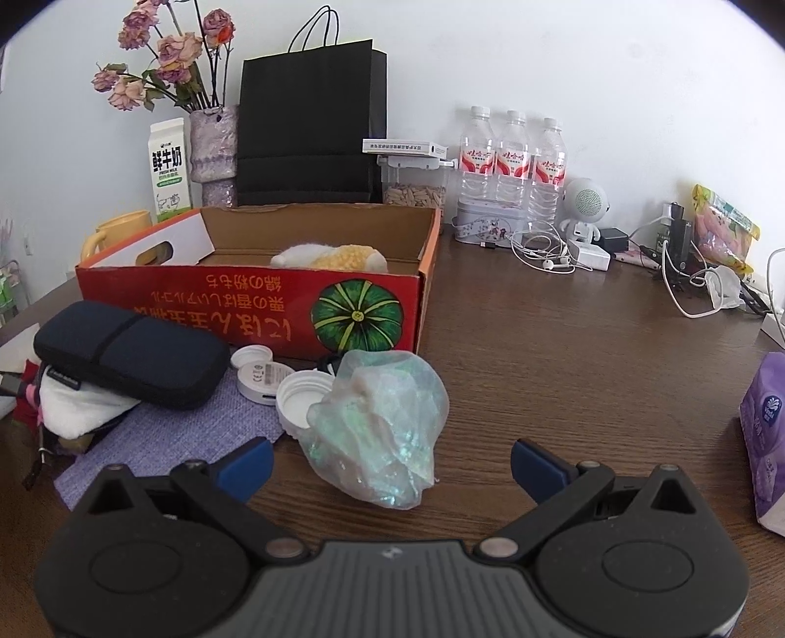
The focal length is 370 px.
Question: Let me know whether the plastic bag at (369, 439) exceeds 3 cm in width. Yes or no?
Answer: Yes

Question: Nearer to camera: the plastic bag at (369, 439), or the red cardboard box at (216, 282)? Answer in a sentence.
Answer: That would be the plastic bag.

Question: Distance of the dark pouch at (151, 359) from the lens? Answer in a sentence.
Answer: The camera is 17 cm from the dark pouch at (151, 359).

